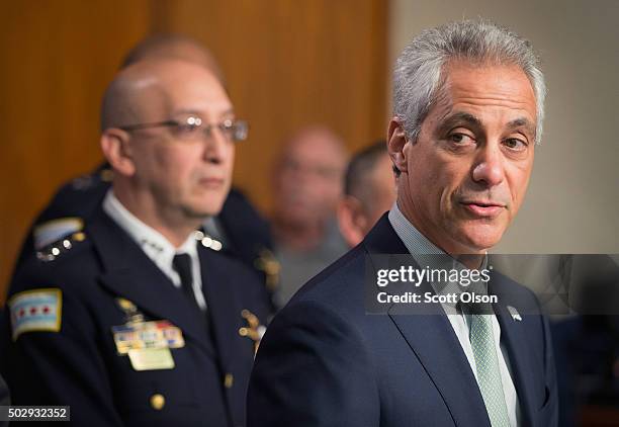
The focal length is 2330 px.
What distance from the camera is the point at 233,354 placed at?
4.64 m

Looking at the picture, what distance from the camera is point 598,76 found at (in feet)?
12.0

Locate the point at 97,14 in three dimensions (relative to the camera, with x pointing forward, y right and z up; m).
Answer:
(8.11, -0.74, 0.69)

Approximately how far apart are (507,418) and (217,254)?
198 cm

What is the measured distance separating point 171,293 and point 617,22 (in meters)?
1.33

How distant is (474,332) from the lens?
10.7 ft

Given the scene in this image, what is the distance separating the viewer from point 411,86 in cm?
320

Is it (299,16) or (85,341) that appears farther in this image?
(299,16)

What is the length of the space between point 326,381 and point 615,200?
0.79 m

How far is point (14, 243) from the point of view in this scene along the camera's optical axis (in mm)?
8117

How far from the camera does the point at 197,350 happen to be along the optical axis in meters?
4.57

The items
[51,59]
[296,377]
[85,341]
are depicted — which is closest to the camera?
[296,377]

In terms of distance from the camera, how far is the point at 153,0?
28.7 ft

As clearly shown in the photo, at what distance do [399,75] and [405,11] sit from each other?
31.4 inches

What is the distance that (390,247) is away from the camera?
3295 mm

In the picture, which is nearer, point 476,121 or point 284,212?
point 476,121

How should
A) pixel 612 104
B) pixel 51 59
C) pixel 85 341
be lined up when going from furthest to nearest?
pixel 51 59, pixel 85 341, pixel 612 104

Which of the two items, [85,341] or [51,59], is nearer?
[85,341]

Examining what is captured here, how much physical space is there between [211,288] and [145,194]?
0.79 feet

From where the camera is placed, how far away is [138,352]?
439 centimetres

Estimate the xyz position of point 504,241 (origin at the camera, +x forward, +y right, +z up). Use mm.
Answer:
(3387, 283, -40)

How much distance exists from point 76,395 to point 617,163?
3.82 feet

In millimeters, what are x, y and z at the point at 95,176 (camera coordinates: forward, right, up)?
(6000, -550, 95)
